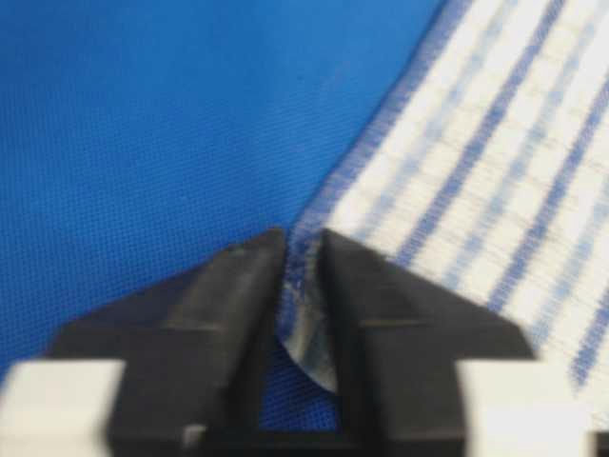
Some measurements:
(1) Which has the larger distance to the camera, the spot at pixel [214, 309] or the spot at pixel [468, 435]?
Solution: The spot at pixel [214, 309]
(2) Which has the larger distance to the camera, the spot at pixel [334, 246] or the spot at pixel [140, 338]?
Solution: The spot at pixel [334, 246]
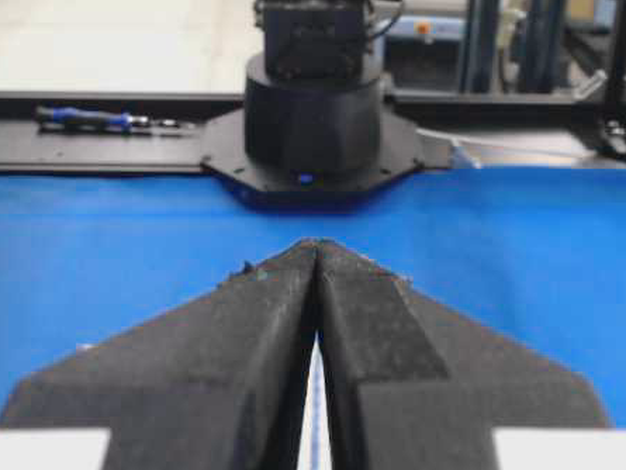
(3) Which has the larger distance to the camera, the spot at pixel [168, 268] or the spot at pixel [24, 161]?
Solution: The spot at pixel [24, 161]
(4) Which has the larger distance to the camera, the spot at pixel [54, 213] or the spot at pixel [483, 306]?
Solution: The spot at pixel [54, 213]
